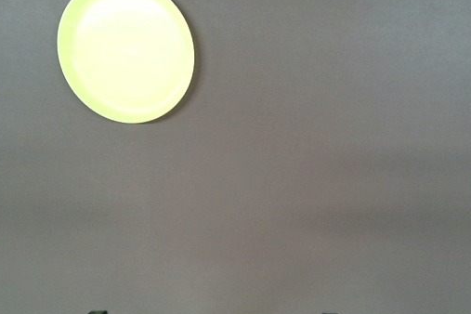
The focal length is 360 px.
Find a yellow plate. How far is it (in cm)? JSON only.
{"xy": [125, 51], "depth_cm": 49.7}
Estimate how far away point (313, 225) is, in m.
0.593
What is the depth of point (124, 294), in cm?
64.1
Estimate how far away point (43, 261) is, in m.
0.619
